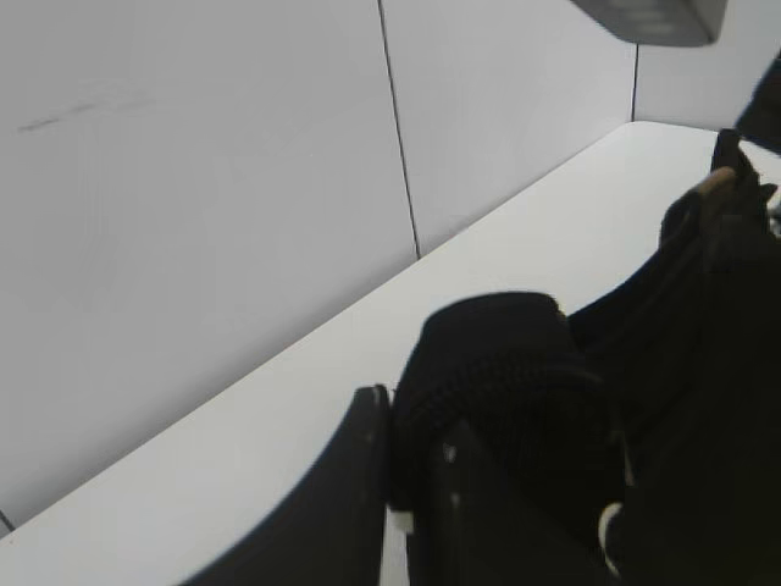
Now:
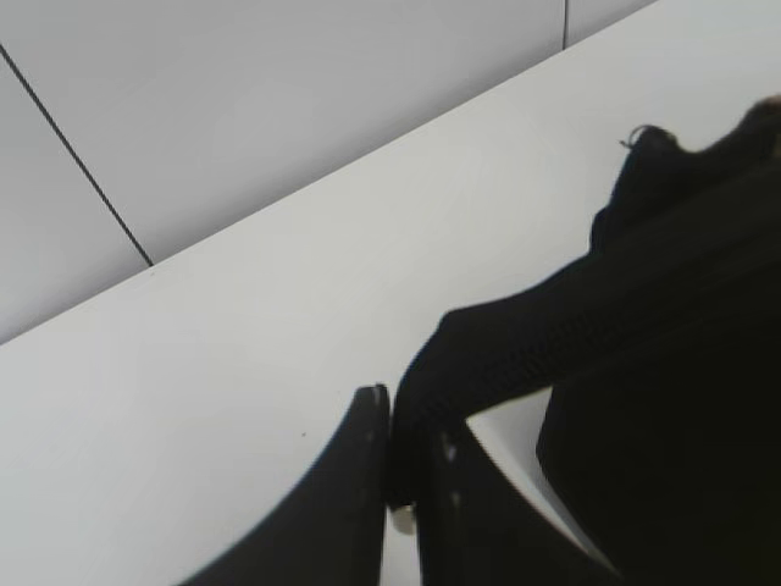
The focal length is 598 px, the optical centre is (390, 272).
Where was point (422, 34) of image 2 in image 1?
[287, 264]
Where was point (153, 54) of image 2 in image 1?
[20, 315]
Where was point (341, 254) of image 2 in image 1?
[219, 485]
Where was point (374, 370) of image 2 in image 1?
out of view
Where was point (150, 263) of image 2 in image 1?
[11, 527]
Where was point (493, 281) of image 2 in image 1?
hidden
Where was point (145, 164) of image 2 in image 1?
[10, 419]
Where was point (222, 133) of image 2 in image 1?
[93, 377]
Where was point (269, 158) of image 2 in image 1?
[143, 393]
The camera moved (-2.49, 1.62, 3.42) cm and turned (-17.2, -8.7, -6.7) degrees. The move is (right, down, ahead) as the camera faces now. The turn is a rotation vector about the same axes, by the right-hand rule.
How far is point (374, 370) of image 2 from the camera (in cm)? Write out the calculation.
Same point in image 1: out of view, so can't triangulate
Depth: about 33.3 cm
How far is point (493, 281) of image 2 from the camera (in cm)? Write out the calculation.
Same point in image 1: hidden, so can't triangulate
Depth: about 36.0 cm
